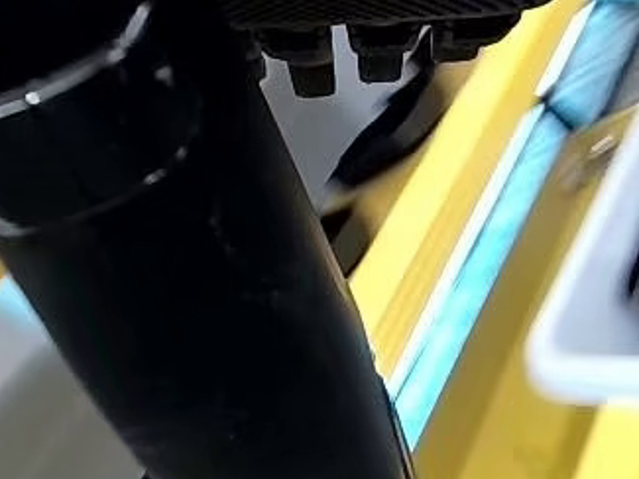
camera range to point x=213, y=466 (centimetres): 7.1
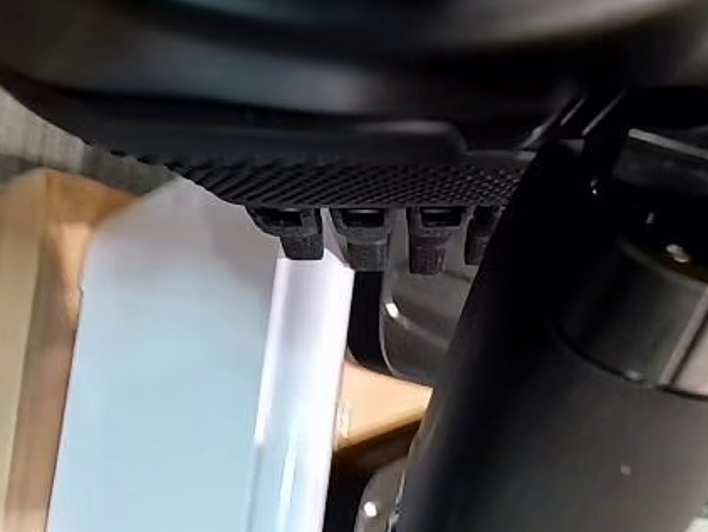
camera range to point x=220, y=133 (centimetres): 6.6
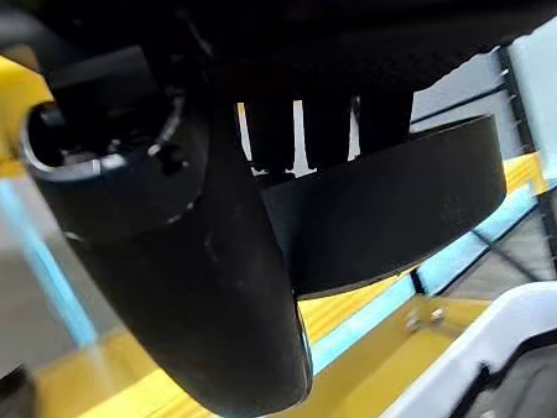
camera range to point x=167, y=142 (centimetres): 5.5
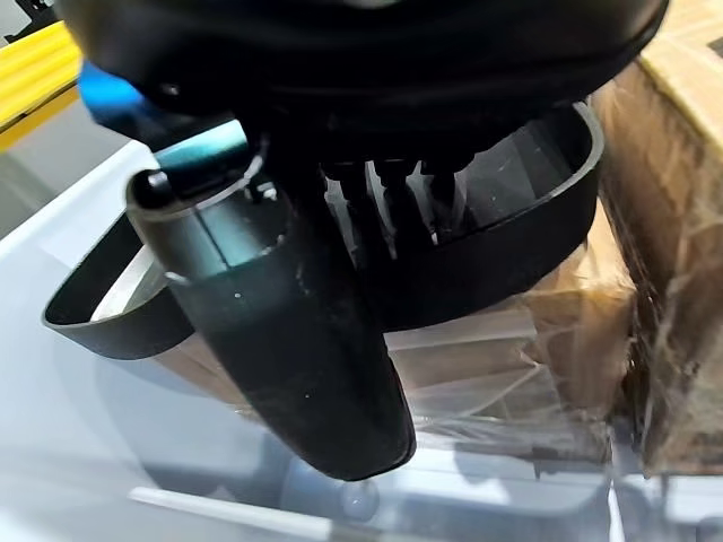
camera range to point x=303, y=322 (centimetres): 6.7
